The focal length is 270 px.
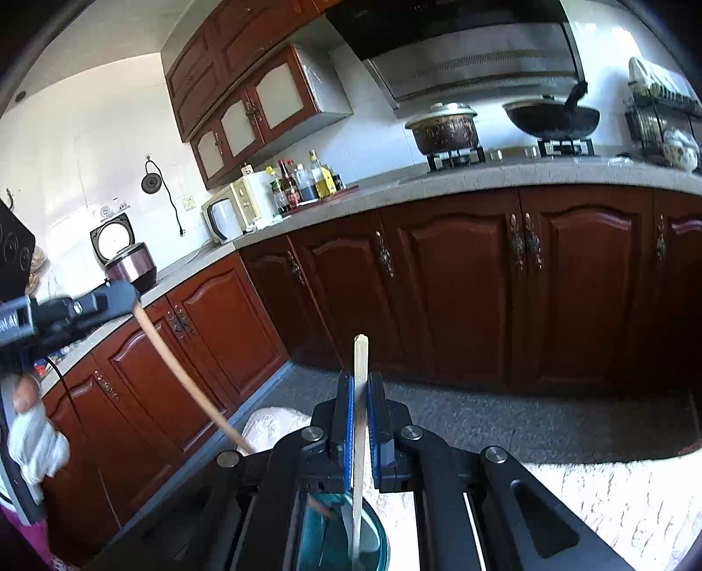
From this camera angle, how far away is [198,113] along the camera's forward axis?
1.132 m

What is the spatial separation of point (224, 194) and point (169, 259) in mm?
544

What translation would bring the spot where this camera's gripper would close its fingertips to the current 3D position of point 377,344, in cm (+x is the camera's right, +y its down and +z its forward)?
(9.4, 9.3, 94.7)

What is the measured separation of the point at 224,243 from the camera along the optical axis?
1216mm

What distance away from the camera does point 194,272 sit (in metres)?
1.050

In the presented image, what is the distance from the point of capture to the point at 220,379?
3.808 feet

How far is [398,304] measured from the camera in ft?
2.985

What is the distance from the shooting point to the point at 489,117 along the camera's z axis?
80.5 centimetres

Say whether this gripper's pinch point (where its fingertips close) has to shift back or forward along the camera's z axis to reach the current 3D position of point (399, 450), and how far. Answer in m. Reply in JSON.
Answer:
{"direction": "back", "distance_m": 0.053}

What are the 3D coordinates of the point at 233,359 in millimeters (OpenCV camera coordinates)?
(-591, 232, 1224)

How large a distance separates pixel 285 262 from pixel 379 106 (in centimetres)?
87.6

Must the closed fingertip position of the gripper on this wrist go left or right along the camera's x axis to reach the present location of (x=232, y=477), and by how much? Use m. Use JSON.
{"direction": "left", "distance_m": 0.033}

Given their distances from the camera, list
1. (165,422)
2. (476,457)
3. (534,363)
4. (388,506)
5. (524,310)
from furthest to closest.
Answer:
1. (165,422)
2. (534,363)
3. (524,310)
4. (388,506)
5. (476,457)

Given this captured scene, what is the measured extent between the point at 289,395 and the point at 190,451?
0.613 metres

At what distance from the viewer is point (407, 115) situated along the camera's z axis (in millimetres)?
971

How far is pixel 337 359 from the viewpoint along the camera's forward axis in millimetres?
1274

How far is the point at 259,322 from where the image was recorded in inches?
52.88

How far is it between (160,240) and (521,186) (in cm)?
179.0

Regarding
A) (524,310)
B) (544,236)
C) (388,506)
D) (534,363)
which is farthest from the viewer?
(534,363)

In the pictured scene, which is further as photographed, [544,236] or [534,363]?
[534,363]

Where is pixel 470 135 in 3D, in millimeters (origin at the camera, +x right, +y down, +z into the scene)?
(365, -555, 657)

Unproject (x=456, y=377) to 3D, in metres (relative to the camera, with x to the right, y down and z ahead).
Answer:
(0.389, 0.247, 0.953)

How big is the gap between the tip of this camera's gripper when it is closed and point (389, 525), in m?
0.228

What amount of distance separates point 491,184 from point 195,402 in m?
1.390

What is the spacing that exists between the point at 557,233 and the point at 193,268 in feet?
4.377

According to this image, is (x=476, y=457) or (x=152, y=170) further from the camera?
(x=152, y=170)

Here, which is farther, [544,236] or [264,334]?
[264,334]
